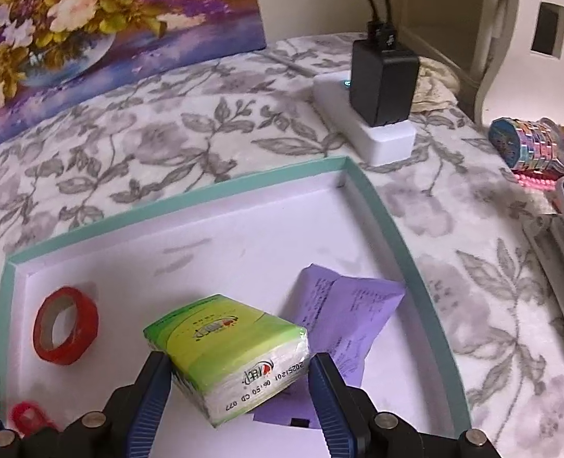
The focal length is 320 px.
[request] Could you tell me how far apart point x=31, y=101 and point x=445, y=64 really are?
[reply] Close to 62.3 centimeters.
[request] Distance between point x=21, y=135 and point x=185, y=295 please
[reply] Looks like 44.5 centimeters.
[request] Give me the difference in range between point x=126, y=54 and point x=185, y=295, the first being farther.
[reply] The gap is 16.5 centimeters.
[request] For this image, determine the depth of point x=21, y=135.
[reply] It's 37.8 centimeters away.
